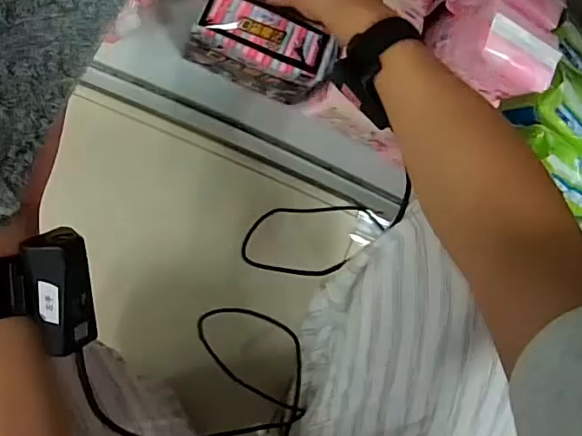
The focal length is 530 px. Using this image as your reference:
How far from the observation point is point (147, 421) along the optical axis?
40.0 centimetres

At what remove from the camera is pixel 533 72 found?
17.97 inches

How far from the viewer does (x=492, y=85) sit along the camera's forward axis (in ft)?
1.616

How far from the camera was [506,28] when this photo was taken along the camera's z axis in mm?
448

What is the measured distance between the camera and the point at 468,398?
40.1 centimetres

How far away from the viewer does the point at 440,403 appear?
1.333 ft

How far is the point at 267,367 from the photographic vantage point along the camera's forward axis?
0.771m

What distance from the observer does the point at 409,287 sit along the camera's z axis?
16.28 inches

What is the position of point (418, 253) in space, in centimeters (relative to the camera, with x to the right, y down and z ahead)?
(10.2, 2.8, 41.3)

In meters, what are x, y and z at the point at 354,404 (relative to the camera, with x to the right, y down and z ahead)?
(0.060, 0.161, 0.444)

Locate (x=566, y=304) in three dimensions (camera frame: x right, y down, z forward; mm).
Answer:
(158, 47, 271)

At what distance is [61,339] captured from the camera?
0.269m
